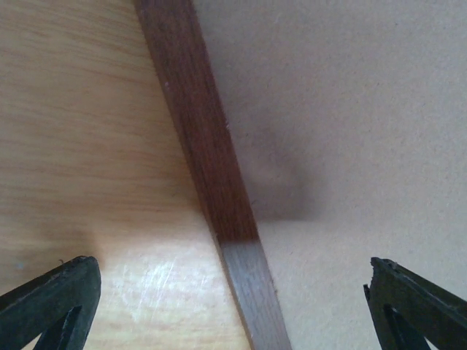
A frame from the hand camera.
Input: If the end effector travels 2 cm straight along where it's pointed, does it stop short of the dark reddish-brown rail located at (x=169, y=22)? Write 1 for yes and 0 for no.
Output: 1
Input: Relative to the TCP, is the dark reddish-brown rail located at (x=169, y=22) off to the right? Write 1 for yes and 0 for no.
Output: 0
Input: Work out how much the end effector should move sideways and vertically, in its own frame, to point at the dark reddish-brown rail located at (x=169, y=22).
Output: 2.1 cm left; 7.6 cm up
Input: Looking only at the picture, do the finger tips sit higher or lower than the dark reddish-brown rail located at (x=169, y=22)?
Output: lower
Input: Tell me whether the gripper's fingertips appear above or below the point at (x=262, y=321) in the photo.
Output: above
